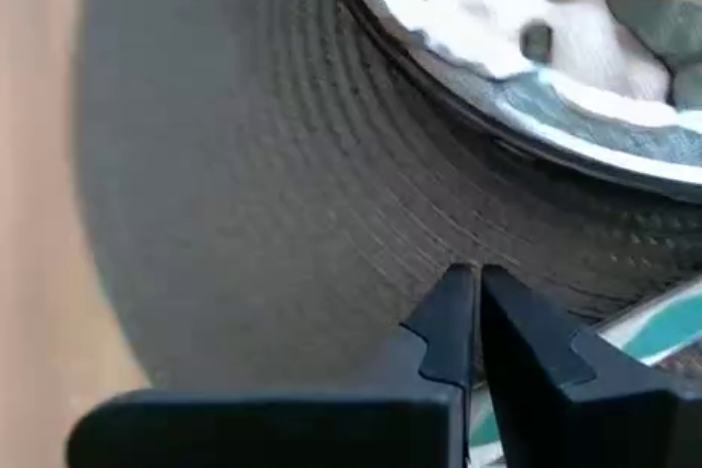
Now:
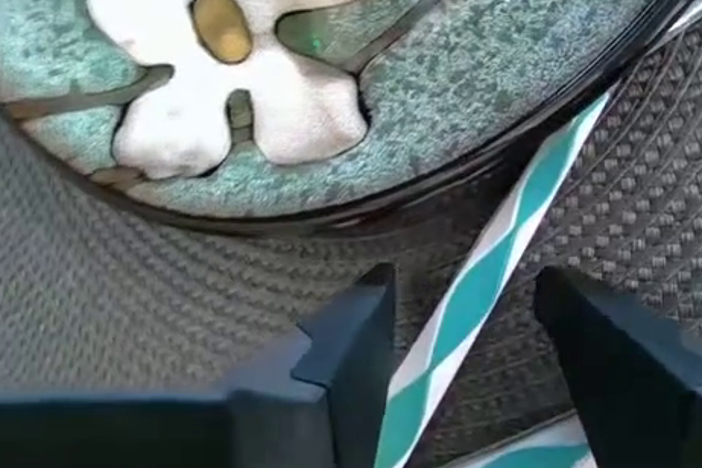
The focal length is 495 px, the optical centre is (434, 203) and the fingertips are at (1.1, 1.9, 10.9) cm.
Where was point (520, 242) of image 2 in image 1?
out of view
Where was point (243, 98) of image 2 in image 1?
[546, 33]
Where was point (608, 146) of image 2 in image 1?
out of view
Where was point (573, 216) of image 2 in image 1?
out of view
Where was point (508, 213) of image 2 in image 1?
out of view
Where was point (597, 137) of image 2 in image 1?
out of view
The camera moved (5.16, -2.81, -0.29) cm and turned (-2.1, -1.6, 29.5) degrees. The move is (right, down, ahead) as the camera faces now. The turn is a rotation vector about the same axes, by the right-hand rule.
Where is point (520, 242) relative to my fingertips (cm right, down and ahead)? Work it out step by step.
Match in image 1: out of view, so can't triangulate
Depth by eye ~ 10.5 cm
Right of the camera = (x - centre x) * depth / focal length = (520 - 434) * 10.5 / 495 = 1.8 cm
Down from the camera = (y - centre y) * depth / focal length = (242 - 203) * 10.5 / 495 = 0.8 cm
From the fingertips = (right, down, depth) - fingertips = (1.8, 0.8, 10.5) - (1.1, 1.9, 10.9) = (0.7, -1.1, -0.4) cm
Between the fingers? maybe
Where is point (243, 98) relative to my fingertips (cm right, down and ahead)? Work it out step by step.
Match in image 1: (546, 33)
Lens distortion: small
Without the rotation = (546, 33) rotated by (2.1, 1.6, -29.5) degrees = (457, -25)
Shift in x = 457 - 243 = 214 px
Pixels from centre = 457 - 434 = 23 px
Depth = (focal length * move right - pixels from centre * move ahead) / shift = (495 * 5.16 - 23 * (-0.29)) / 214 = (2554.2 - (-6.67)) / 214 = 2560.87 / 214 = 12.0 cm
Right of the camera = (x - centre x) * depth / focal length = (243 - 434) * 12.0 / 495 = -4.6 cm
Down from the camera = (y - centre y) * depth / focal length = (98 - 203) * 12.0 / 495 = -2.5 cm
From the fingertips = (right, down, depth) - fingertips = (-4.6, -2.5, 12.0) - (1.1, 1.9, 10.9) = (-5.7, -4.4, 1.1) cm
Between the fingers? no
